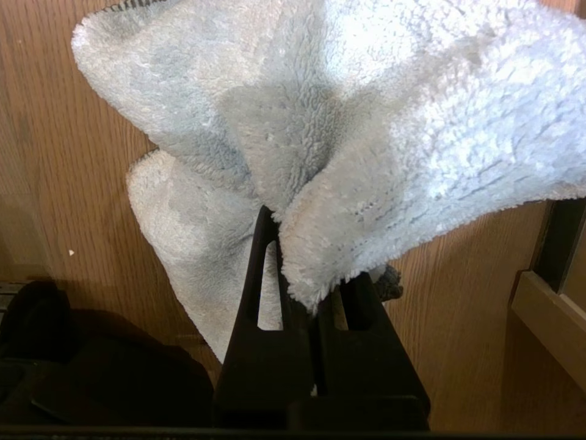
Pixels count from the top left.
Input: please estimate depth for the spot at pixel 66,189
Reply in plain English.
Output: The spot at pixel 66,189 appears at a camera distance of 44.3 cm.
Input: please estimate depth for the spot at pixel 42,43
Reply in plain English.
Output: The spot at pixel 42,43 appears at a camera distance of 37.9 cm.
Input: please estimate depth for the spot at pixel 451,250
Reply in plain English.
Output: The spot at pixel 451,250 appears at a camera distance of 39.2 cm.
